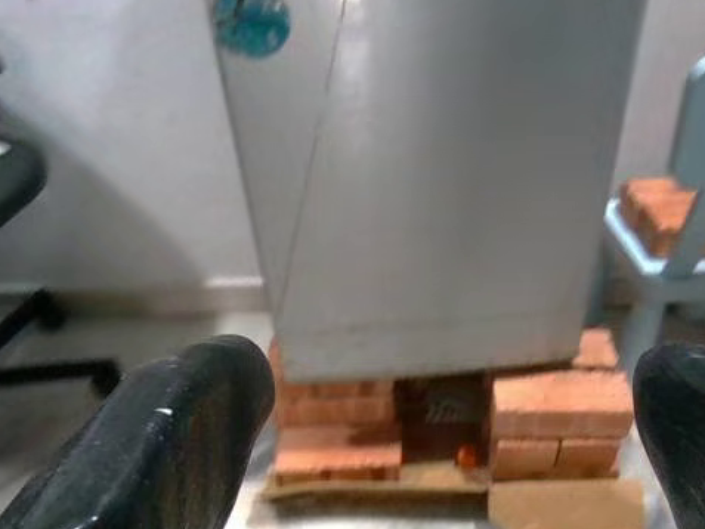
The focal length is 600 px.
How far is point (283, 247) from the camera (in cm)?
75.1
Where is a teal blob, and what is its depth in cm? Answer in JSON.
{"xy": [251, 27], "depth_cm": 58.9}
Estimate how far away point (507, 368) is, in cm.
90.2
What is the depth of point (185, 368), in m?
0.076
